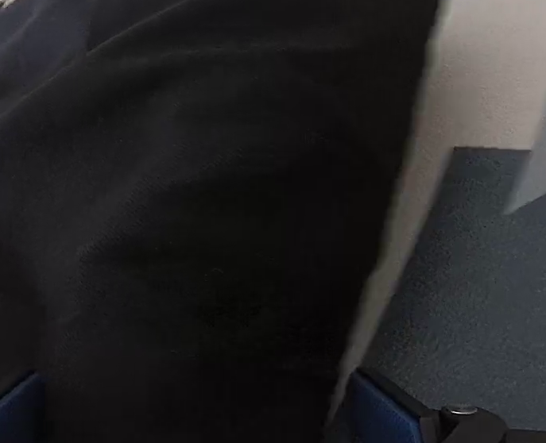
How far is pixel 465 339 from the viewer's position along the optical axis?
0.535 feet

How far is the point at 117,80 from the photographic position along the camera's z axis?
0.483 ft

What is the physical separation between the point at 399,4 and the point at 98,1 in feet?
0.317

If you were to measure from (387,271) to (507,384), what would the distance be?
2.20 inches

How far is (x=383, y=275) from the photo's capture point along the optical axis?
0.189 meters

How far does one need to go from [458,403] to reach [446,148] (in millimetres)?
104

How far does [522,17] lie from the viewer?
26.1 cm

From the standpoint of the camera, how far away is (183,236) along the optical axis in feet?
0.395

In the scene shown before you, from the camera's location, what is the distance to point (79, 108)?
148 millimetres

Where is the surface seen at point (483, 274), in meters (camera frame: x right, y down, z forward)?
(0.066, 0.016, 0.176)

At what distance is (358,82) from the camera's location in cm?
16.1

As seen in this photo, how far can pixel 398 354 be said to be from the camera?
165 millimetres

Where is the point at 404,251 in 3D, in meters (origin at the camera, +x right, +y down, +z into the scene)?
(0.043, 0.010, 0.193)

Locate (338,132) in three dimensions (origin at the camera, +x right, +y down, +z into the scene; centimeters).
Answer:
(1.7, -2.3, 15.2)

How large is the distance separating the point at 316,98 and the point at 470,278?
2.93 inches

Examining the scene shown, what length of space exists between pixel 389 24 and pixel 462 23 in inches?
4.74

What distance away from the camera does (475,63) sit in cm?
24.8
